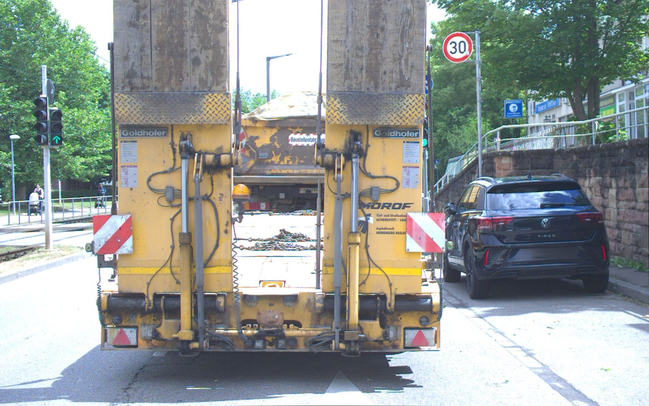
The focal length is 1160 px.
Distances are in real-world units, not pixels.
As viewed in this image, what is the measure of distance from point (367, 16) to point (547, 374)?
3.23 m

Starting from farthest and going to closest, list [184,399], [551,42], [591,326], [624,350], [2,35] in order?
[2,35] → [551,42] → [591,326] → [624,350] → [184,399]

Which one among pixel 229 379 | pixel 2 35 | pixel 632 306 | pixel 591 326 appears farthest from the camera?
pixel 2 35

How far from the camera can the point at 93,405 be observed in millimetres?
7929

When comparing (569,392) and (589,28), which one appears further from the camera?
(589,28)

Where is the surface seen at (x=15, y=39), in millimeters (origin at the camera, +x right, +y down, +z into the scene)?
(-17570, -9032, 66222)

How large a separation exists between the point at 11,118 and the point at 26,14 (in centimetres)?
687

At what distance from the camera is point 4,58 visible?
64214 mm

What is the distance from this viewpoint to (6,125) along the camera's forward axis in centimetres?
6714

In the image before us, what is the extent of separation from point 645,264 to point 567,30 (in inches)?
471

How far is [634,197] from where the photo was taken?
17.2m

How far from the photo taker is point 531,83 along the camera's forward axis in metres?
25.3

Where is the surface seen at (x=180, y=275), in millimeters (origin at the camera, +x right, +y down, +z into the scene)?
(-1049, 559, 8555)

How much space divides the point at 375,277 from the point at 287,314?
73 cm

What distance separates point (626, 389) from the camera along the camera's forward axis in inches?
333

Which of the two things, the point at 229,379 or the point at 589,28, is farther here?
the point at 589,28

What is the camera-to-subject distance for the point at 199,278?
27.6 ft

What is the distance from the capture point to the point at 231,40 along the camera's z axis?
27.0 feet

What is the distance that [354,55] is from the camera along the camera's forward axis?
828 centimetres

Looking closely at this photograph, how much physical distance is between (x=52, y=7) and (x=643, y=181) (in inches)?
2119

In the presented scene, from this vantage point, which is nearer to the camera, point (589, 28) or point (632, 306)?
point (632, 306)

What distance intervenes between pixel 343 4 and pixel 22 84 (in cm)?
5912

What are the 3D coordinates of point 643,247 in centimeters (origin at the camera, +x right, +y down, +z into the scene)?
(468, 70, 1687)
